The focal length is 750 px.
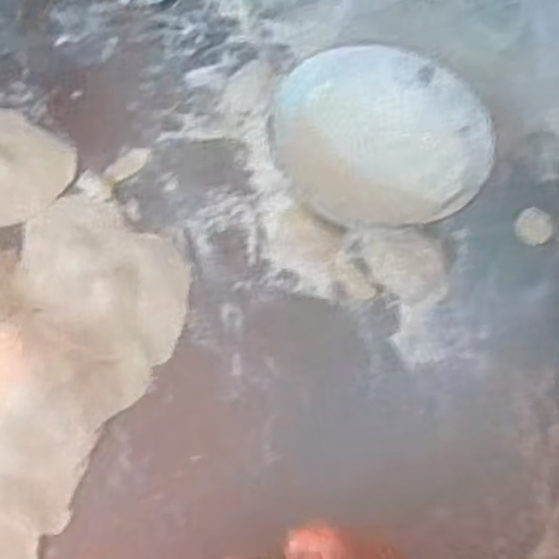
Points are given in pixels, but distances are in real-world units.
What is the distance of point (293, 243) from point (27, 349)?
0.739 feet

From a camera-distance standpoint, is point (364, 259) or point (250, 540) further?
point (364, 259)

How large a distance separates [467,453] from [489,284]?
0.137 metres

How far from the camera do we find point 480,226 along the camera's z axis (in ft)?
2.096

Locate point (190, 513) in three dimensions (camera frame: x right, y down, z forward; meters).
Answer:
(-0.063, 0.161, 0.524)

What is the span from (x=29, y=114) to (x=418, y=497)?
1.450ft

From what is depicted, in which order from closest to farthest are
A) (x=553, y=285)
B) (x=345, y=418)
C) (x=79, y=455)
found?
(x=79, y=455), (x=345, y=418), (x=553, y=285)

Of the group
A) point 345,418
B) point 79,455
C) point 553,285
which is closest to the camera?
point 79,455

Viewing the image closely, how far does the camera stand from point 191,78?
2.207 feet

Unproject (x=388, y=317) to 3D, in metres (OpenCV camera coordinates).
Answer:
(0.083, 0.029, 0.597)

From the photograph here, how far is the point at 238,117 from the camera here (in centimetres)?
65.8

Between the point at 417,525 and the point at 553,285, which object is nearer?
the point at 417,525

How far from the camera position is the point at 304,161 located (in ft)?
2.068

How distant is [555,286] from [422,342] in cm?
12.4

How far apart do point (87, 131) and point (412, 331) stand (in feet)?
1.052

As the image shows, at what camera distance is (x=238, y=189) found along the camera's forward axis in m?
0.629

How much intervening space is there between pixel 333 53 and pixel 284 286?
0.720 feet

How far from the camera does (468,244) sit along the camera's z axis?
629 mm

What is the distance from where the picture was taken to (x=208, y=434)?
0.544 metres

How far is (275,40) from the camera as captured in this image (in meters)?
0.705

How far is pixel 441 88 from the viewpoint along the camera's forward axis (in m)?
0.640

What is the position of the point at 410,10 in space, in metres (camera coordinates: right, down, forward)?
(0.120, -0.251, 0.697)
